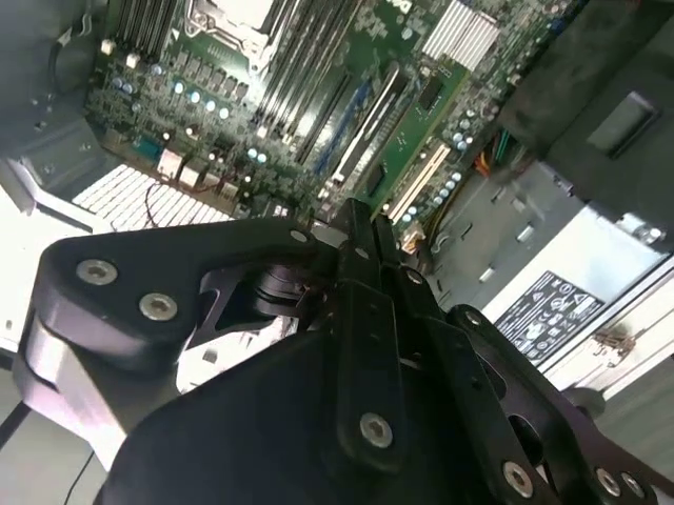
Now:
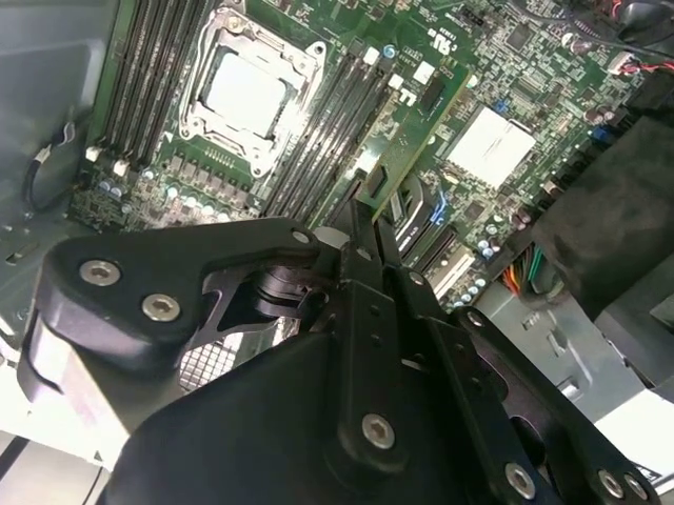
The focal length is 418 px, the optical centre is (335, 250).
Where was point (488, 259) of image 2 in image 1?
[462, 152]
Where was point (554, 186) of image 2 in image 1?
[518, 77]
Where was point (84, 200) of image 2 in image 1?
[98, 99]
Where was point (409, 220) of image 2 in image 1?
[386, 87]
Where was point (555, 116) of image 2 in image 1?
[517, 10]
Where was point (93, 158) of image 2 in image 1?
[107, 51]
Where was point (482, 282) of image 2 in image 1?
[458, 176]
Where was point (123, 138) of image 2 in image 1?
[135, 35]
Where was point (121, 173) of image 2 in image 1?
[133, 65]
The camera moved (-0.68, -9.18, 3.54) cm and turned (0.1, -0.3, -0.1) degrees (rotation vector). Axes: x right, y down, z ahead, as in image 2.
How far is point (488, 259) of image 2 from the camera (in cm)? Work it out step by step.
In image 1: (462, 152)
Lens distortion: small
Without the rotation = (462, 152) rotated by (-0.1, 0.3, 0.1) degrees = (465, 153)
Shift in y = 153 - 259 = -106 px
Pixels from centre = 153 - 250 = -97 px
Depth = (focal length · move down - pixels from centre · move ahead) / shift = (418 · (-9.18) - (-97) · 3.54) / (-106) = (-3837.24 - (-343.38)) / (-106) = -3493.86 / (-106) = 33.0 cm
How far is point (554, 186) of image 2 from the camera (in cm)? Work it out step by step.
In image 1: (518, 77)
Lens distortion: small
Without the rotation = (518, 77) rotated by (-0.1, 0.3, 0.1) degrees = (521, 78)
Shift in y = 78 - 186 = -108 px
Pixels from centre = 78 - 250 = -172 px
Depth = (focal length · move down - pixels from centre · move ahead) / shift = (418 · (-9.18) - (-172) · 3.54) / (-108) = (-3837.24 - (-608.88)) / (-108) = -3228.36 / (-108) = 29.9 cm
